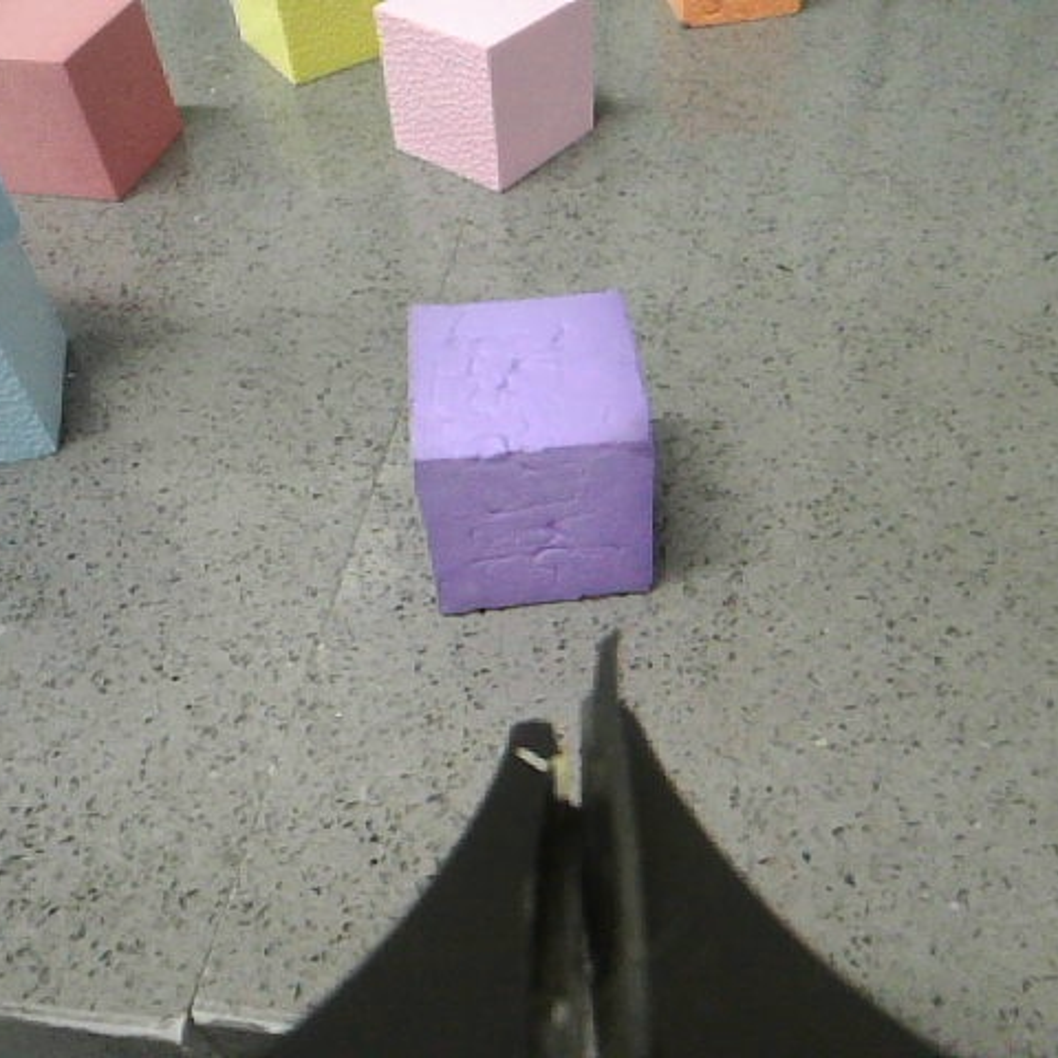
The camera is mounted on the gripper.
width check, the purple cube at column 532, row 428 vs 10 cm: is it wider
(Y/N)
N

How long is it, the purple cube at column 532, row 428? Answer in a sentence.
The estimate for the length of the purple cube at column 532, row 428 is 8.0 cm.

